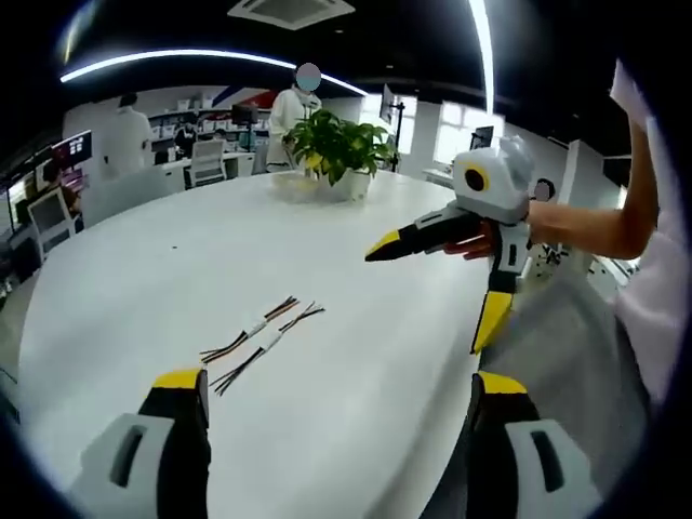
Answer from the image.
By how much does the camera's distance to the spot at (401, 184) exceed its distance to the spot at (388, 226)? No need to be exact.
71 cm
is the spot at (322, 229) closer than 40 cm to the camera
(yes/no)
no
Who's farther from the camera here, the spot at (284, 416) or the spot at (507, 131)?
the spot at (507, 131)
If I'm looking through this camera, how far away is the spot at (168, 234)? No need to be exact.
46 cm
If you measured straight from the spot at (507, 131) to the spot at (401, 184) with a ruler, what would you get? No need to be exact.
438 cm
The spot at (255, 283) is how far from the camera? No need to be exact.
35 cm
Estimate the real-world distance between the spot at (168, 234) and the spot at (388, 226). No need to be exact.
62 cm
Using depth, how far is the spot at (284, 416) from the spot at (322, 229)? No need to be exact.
45 cm
